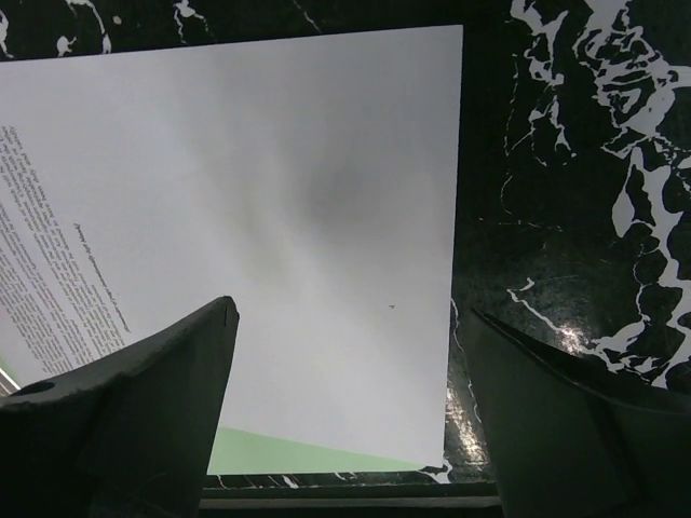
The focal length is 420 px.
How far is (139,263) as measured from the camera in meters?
0.207

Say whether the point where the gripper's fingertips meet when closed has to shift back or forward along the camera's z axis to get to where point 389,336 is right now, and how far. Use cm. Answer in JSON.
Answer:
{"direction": "forward", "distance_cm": 4.2}

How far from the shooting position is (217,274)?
0.647 feet

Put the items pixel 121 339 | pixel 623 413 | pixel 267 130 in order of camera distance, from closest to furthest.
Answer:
pixel 623 413, pixel 267 130, pixel 121 339

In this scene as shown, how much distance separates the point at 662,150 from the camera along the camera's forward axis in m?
0.126

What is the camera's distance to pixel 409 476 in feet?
0.794

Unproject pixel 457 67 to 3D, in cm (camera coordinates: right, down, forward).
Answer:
(3.3, -6.0, 12.9)

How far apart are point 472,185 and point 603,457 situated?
9.9 cm

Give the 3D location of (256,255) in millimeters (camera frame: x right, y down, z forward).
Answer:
(-41, -4, 186)

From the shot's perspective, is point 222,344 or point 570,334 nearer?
point 222,344

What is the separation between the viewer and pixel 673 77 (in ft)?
0.381

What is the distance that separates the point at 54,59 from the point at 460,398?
0.732 ft

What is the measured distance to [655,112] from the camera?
12.1 cm

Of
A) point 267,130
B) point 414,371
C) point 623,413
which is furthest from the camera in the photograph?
point 414,371

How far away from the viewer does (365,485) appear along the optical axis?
258mm

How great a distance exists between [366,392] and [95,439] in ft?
0.521

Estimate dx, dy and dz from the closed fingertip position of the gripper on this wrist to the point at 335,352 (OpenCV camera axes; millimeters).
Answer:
(-5, 24, 56)

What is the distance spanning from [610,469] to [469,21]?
0.385 ft

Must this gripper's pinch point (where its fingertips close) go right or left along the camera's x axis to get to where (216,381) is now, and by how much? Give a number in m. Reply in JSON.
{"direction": "left", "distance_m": 0.038}

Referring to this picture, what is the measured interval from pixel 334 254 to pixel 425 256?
3.8 cm

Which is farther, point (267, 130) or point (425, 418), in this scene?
point (425, 418)

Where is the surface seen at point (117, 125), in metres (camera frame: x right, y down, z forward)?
(-0.094, -0.056, 0.169)

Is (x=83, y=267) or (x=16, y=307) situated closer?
(x=83, y=267)

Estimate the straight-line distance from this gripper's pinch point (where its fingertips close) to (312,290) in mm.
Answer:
43

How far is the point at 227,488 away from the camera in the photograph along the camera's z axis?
0.306 metres

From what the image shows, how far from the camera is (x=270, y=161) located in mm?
160

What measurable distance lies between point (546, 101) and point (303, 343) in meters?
0.145
